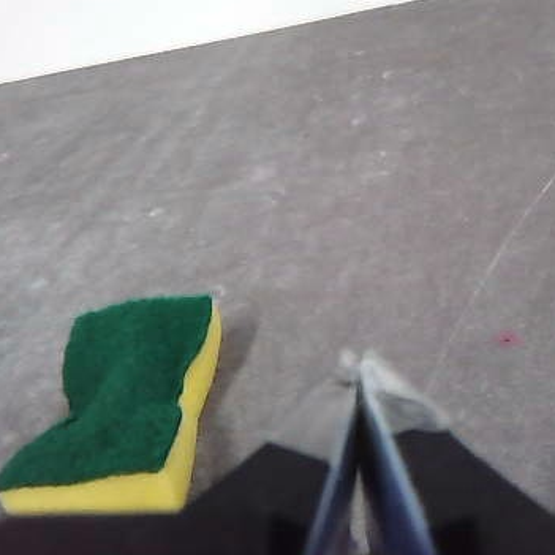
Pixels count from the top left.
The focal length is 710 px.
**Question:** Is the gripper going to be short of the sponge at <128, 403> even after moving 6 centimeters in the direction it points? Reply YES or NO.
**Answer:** YES

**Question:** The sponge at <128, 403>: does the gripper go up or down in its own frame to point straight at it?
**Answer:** Shift down.

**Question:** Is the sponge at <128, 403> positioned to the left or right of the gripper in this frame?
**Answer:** Left for the sponge at <128, 403>.

